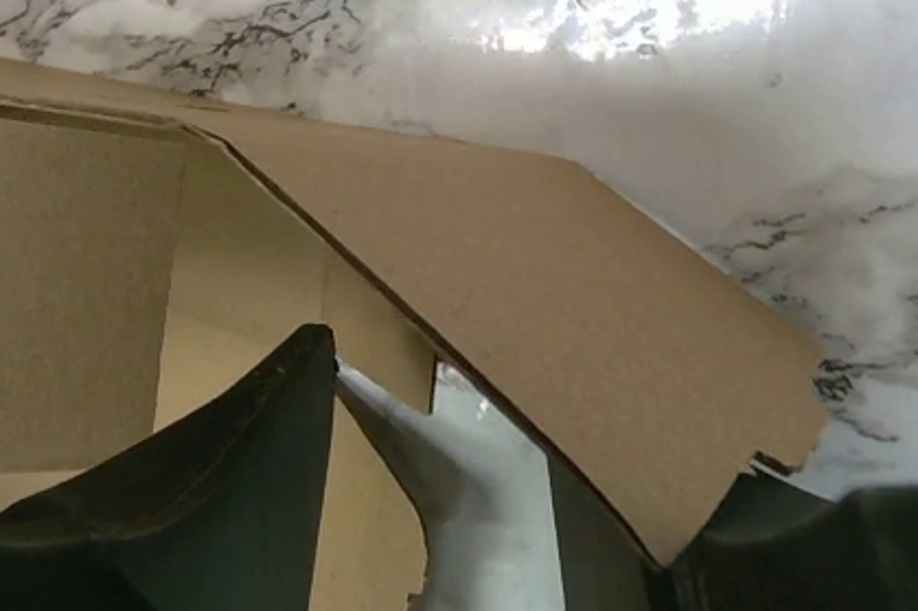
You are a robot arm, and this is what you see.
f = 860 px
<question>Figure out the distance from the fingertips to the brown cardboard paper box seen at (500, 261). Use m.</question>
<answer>approx. 0.042 m</answer>
